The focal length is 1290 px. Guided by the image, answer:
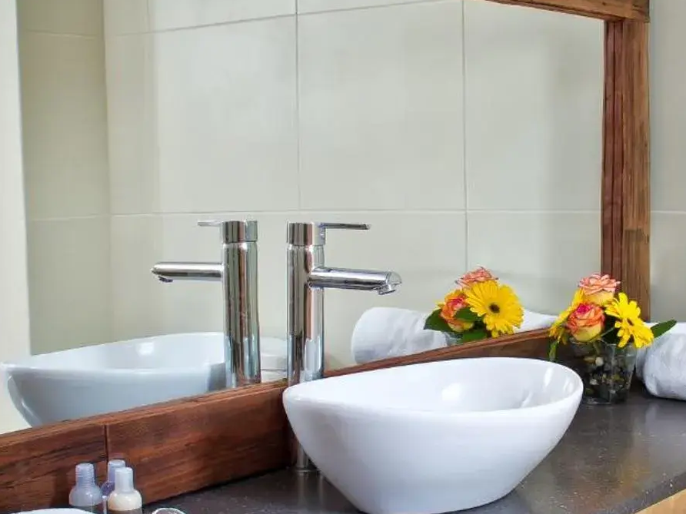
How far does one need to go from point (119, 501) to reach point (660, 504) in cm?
77

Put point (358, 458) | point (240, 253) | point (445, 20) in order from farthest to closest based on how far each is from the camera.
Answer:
point (445, 20) > point (240, 253) > point (358, 458)

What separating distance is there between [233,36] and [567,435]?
2.70 feet

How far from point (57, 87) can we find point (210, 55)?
254 millimetres

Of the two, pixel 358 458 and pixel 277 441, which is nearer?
pixel 358 458

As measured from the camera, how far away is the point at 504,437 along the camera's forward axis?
5.05ft

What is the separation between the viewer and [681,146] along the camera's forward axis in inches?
105

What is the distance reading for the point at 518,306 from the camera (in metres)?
2.36

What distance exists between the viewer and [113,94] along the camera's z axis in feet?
5.42

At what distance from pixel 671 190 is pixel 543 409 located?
126 cm

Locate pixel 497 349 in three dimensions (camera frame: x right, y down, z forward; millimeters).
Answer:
(280, 169, 2324)

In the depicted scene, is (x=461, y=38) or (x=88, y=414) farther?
(x=461, y=38)

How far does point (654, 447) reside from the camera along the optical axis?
6.44 feet

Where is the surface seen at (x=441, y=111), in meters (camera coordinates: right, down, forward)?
(0.17, -0.25, 2.21)

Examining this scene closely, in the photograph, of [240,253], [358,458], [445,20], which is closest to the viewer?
[358,458]

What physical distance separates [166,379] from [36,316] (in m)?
0.23

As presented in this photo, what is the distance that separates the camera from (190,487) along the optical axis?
1.73m

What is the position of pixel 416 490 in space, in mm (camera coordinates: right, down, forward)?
(89, 283, 1554)

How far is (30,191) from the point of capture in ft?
5.12

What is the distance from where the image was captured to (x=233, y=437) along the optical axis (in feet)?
5.85

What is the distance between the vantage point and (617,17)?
2.59 metres

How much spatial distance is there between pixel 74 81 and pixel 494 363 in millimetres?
717

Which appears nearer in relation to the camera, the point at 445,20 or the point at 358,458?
the point at 358,458
